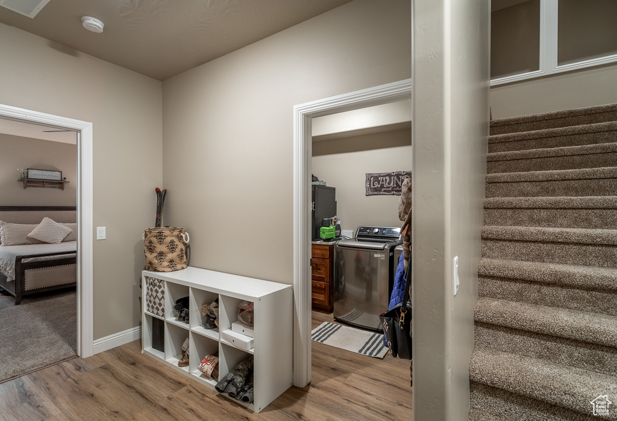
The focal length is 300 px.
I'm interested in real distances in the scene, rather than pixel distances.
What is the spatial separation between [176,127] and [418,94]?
289 centimetres

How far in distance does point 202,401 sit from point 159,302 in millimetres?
958

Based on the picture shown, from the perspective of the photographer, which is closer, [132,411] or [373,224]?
[132,411]

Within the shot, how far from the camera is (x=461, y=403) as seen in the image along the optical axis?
1.03m

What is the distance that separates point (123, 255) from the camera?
2.94 m

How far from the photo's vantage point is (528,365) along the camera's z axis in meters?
1.23

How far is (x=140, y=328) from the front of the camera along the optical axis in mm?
3076

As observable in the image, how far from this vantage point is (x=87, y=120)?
268 centimetres

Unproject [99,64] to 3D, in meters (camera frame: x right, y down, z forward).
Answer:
(-1.93, -1.36, 2.76)

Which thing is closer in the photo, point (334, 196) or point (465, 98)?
point (465, 98)

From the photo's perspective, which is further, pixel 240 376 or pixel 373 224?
pixel 373 224

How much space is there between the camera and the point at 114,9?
6.79 ft

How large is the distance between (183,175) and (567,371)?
3161mm

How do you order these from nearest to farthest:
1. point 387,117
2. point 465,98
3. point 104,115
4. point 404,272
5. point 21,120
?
point 465,98, point 404,272, point 21,120, point 104,115, point 387,117

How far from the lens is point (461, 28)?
1033 millimetres

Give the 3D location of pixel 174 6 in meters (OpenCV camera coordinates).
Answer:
(-0.92, -1.39, 2.04)

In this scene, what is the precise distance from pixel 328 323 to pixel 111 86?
3.36 m

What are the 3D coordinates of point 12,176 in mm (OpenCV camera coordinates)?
(-5399, -627, 5445)

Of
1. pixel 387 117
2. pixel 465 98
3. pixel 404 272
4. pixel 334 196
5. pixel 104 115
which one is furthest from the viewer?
pixel 334 196

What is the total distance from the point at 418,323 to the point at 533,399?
73 cm

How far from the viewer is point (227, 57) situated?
107 inches

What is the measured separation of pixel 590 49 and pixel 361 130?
229cm

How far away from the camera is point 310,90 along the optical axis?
2229 millimetres
